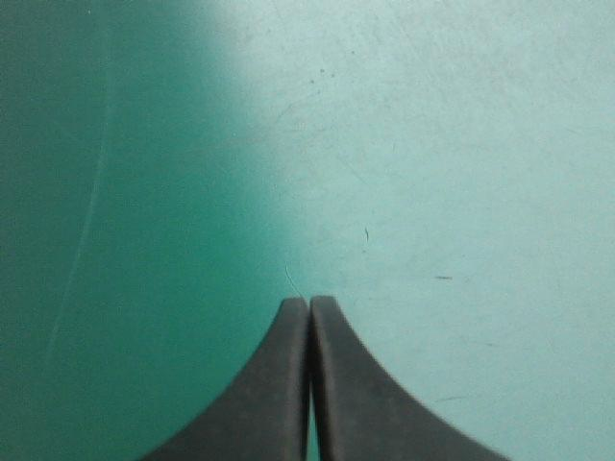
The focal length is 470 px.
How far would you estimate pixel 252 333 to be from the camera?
26.4cm

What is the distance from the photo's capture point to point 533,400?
0.755ft

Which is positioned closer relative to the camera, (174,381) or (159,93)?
(174,381)

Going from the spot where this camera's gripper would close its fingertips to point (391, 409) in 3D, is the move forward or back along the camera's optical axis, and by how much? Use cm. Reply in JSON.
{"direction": "back", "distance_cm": 5.0}

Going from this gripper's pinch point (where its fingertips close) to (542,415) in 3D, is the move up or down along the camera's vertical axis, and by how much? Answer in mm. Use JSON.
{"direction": "down", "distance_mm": 67}

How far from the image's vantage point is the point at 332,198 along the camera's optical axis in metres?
0.303

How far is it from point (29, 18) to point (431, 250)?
421mm

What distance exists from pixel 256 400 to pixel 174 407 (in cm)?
20.0

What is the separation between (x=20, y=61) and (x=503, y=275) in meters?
0.418

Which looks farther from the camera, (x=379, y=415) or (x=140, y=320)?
(x=140, y=320)

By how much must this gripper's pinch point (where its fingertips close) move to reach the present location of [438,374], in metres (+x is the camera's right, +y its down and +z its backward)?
(0.066, 0.053, -0.121)

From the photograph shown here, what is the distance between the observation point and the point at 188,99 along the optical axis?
36.5cm

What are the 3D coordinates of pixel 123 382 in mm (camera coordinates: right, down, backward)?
(-98, 95, -260)

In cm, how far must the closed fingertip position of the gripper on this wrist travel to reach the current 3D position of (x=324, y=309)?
1.5

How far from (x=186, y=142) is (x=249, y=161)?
0.052 metres

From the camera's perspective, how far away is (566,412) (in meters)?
0.226

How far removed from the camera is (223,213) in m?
0.308

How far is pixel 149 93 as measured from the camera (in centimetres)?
37.4

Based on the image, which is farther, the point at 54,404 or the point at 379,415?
the point at 54,404

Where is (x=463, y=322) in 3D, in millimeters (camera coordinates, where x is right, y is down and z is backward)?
(84, 61, -253)

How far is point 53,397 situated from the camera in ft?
0.854

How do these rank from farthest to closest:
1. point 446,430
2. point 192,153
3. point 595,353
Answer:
point 192,153 > point 595,353 > point 446,430

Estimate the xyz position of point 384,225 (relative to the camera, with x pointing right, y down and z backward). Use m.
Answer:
(0.049, 0.011, -0.288)

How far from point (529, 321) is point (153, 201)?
0.782ft

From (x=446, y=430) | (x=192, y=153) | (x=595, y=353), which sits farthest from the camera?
(x=192, y=153)

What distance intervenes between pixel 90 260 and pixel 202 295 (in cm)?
8.0

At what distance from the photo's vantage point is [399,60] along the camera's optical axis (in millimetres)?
358
